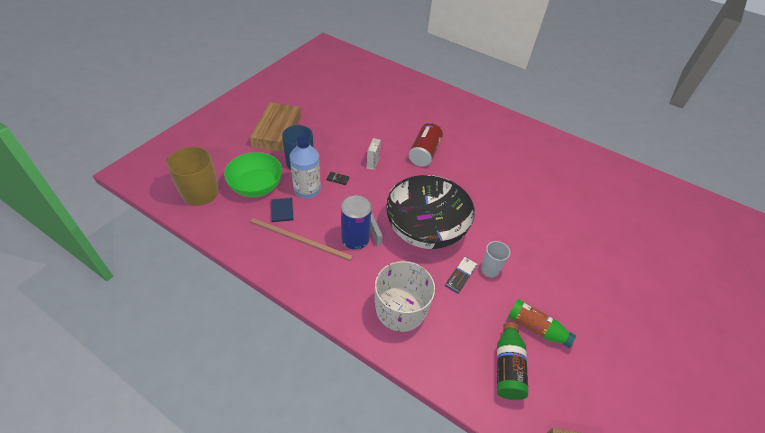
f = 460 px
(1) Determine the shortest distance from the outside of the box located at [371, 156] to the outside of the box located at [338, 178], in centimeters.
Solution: 6.1 cm
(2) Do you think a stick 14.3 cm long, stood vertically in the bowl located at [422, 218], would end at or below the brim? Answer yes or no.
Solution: No
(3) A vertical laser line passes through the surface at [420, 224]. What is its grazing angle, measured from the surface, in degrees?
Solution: 90 degrees
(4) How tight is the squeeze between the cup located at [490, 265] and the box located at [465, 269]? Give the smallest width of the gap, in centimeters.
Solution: 0.9 cm
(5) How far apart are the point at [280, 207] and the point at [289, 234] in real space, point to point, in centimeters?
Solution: 8.6 cm
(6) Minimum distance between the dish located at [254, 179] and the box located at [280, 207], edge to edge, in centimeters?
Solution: 1.7 cm
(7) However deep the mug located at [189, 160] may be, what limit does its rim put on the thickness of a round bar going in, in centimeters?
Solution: 9.5 cm
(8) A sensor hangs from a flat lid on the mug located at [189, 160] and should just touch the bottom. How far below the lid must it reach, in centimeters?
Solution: 10.3 cm
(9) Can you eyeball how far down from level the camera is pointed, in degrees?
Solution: 50 degrees
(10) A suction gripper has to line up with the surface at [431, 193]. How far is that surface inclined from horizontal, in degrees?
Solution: 54 degrees
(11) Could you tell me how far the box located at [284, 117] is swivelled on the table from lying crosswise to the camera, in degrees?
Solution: 80 degrees
